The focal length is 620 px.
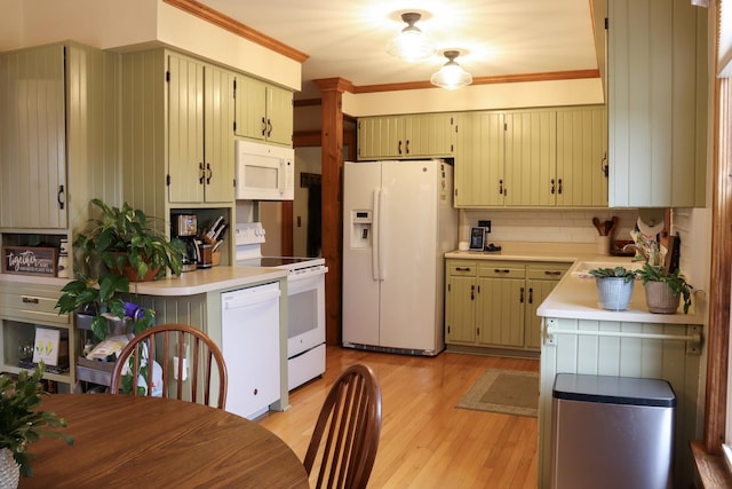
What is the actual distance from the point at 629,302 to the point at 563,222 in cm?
308

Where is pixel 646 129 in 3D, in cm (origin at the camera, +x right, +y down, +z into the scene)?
(113, -46, 251)

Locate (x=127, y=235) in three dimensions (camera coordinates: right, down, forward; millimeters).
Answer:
(-1239, -48, 3244)

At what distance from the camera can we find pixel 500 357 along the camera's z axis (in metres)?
5.40

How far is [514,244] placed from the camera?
232 inches

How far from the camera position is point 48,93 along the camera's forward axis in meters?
3.36

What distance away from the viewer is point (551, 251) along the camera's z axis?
574 centimetres

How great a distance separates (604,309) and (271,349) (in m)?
1.98

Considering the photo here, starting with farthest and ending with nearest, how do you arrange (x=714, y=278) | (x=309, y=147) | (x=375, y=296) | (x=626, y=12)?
1. (x=309, y=147)
2. (x=375, y=296)
3. (x=626, y=12)
4. (x=714, y=278)

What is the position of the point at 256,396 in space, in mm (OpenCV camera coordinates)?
(-633, 881, 3619)

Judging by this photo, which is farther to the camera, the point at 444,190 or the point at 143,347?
the point at 444,190

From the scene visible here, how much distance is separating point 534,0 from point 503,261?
2.39 metres

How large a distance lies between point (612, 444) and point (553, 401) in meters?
0.25

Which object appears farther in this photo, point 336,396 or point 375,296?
point 375,296

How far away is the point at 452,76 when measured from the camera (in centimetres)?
446

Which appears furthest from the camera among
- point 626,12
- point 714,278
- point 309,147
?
point 309,147

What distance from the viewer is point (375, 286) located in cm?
550

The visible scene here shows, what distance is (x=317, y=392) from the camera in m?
4.30

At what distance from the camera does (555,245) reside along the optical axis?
5.76m

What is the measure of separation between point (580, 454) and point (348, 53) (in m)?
3.33

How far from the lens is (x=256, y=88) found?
4254mm

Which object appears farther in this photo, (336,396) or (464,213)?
(464,213)

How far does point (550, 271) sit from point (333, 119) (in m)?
2.29
